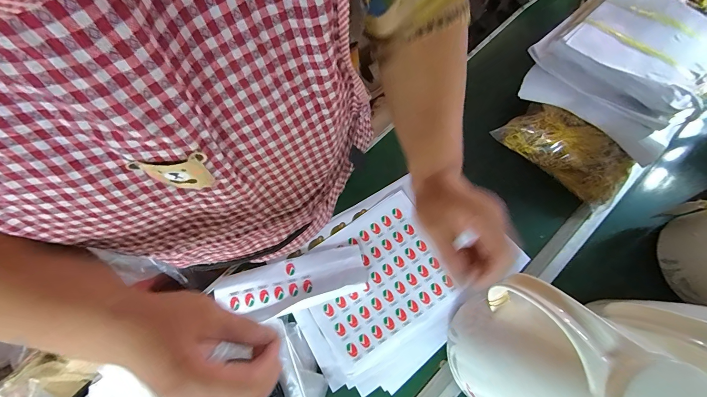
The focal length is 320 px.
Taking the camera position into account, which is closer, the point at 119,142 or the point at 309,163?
the point at 119,142

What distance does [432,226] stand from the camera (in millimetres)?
297

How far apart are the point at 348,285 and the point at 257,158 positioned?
0.295 m

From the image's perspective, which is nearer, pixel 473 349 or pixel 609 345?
pixel 609 345

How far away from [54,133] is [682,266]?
0.710 m

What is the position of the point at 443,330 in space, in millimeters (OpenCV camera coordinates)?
(133, 194, 467)

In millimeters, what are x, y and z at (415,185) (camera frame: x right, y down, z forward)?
(64, -13, 325)

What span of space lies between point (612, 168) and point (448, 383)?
40.4 centimetres

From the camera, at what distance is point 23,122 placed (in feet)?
0.532

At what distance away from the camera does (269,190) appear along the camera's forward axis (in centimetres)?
28.5

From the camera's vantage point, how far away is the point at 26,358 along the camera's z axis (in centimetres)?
40.9

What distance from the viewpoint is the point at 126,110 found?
0.156m

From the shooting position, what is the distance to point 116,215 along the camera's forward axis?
8.91 inches

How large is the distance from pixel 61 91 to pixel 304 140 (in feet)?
0.477

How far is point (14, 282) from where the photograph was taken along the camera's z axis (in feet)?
0.732

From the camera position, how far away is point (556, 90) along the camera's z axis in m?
0.495

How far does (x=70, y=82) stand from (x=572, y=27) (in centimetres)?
62.1

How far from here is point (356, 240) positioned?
52.2 cm

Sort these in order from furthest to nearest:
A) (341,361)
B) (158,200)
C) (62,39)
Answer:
(341,361) > (158,200) > (62,39)

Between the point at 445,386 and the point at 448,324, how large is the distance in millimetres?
83

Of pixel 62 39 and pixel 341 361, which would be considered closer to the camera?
pixel 62 39

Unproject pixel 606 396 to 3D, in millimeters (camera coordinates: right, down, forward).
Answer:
(188, 148, 235)

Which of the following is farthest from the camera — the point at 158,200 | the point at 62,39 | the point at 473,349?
the point at 473,349
